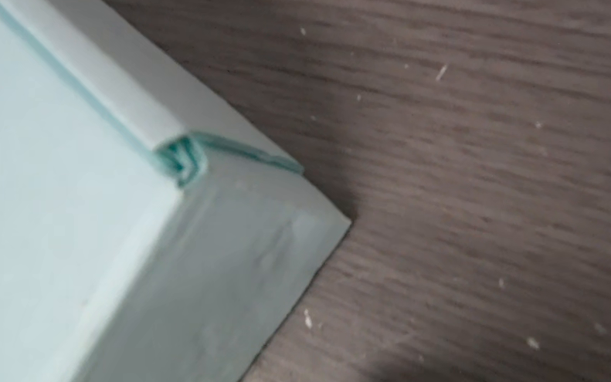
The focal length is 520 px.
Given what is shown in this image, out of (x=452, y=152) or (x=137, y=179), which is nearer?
(x=137, y=179)

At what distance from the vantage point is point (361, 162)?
0.109 m

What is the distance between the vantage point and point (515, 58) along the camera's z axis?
9.6 cm

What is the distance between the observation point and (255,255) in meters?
0.093

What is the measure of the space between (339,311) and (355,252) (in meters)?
0.012

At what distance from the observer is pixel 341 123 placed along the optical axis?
0.111 meters

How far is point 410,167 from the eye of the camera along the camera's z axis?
0.341ft

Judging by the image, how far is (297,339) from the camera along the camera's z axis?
4.44 inches

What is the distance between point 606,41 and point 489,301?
5.1 centimetres

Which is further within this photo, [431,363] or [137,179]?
[431,363]

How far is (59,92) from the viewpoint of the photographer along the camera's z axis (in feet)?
0.287

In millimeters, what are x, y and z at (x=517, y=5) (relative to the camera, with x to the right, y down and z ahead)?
(42, -35, 96)

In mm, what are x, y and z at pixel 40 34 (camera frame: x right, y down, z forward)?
(-43, -25, 91)

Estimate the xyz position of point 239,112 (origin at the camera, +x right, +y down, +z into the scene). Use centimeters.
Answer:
(-1.5, -1.8, 12.2)

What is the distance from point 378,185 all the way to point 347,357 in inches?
1.31

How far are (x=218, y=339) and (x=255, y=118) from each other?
4.6 centimetres

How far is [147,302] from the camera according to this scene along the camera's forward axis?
8.4cm

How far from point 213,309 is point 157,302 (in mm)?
13

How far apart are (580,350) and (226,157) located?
0.069 metres

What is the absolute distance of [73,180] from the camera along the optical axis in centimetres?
8.5
